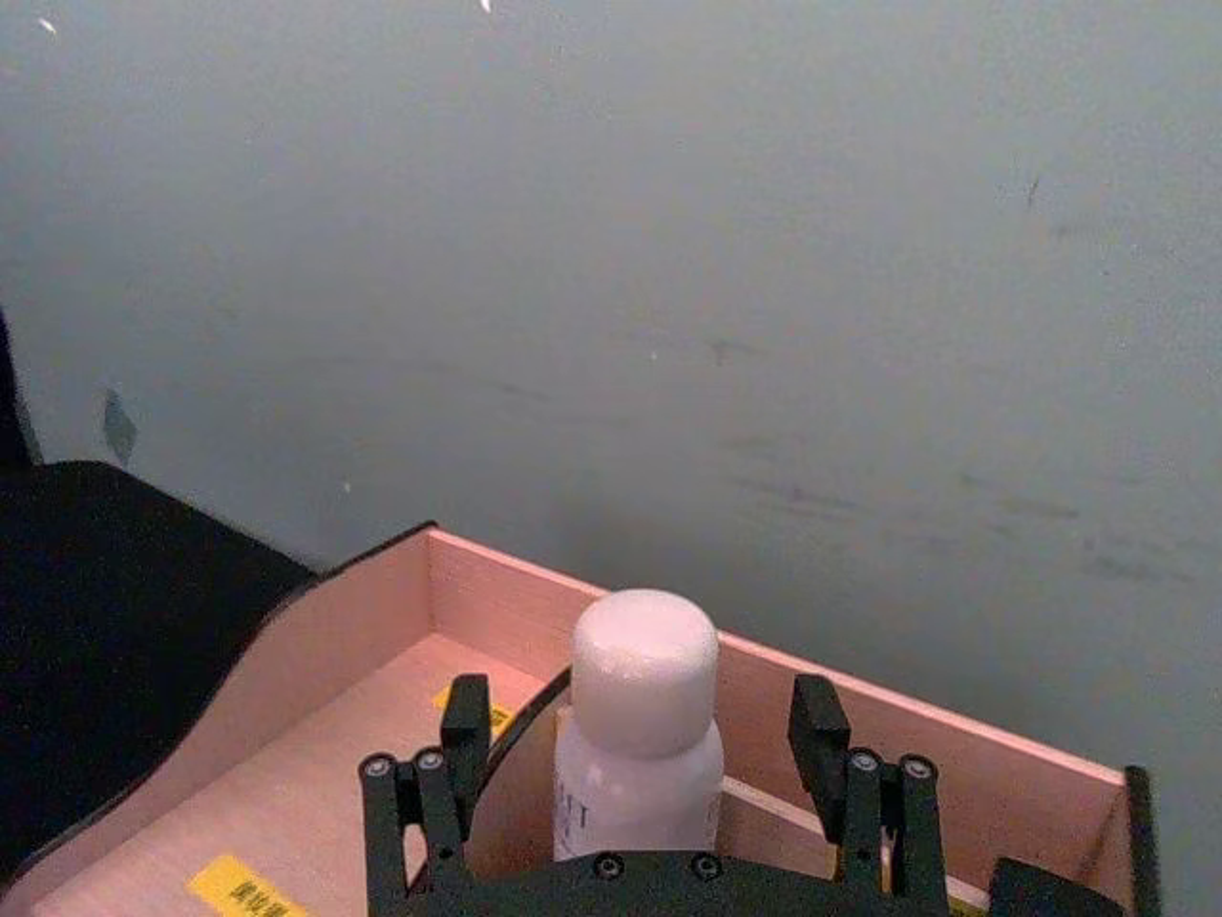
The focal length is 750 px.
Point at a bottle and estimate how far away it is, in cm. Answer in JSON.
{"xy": [638, 746], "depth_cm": 17.4}
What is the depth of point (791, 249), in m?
0.293
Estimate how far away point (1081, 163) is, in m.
0.233
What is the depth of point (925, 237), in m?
0.264
